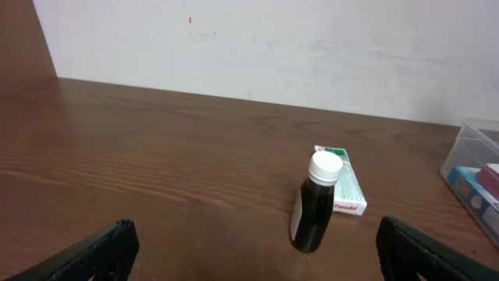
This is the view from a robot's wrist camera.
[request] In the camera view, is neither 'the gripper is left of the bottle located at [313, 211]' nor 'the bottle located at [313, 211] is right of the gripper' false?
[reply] Yes
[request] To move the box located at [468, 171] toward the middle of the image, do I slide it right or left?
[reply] Left
